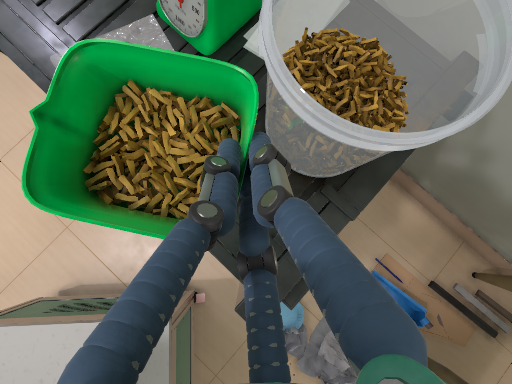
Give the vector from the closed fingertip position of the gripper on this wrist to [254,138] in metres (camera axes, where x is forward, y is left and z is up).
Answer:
(-0.008, -0.005, 0.013)

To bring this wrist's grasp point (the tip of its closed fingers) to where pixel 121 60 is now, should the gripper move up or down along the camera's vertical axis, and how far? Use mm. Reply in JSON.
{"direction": "up", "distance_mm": 74}

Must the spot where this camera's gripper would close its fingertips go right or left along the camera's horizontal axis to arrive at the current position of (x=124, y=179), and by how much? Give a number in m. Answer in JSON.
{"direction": "left", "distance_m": 0.097}

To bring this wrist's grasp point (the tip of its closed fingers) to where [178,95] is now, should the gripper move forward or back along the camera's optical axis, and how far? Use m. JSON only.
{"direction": "forward", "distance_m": 0.038}

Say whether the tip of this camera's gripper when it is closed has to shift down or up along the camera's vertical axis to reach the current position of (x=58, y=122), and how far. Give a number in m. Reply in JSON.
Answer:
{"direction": "up", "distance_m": 0.027}

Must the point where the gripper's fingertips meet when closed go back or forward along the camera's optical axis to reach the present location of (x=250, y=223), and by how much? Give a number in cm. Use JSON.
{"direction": "back", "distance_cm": 4.2}

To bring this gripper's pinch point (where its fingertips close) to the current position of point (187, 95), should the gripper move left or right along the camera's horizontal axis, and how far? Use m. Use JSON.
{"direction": "left", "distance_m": 0.051}

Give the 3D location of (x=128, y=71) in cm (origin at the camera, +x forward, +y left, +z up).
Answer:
(18.7, 9.8, 9.3)

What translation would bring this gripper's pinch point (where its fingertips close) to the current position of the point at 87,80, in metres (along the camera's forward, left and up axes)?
(0.014, 0.118, 0.061)

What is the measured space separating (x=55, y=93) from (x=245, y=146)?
0.134 meters

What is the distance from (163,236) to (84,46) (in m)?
0.143

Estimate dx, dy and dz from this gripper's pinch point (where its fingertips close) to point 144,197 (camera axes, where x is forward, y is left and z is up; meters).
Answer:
(0.023, 0.080, -0.026)

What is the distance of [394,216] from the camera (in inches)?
38.06

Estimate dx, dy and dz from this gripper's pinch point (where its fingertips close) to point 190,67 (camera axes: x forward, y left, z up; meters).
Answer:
(0.004, 0.040, 0.065)

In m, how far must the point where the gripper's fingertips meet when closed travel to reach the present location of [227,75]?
0.061

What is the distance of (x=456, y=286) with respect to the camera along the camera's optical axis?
36.36 inches

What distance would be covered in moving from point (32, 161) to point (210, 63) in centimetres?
13.3

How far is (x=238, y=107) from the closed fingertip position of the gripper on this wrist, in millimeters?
54

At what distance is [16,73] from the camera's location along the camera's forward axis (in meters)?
1.015

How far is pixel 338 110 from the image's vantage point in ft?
0.911
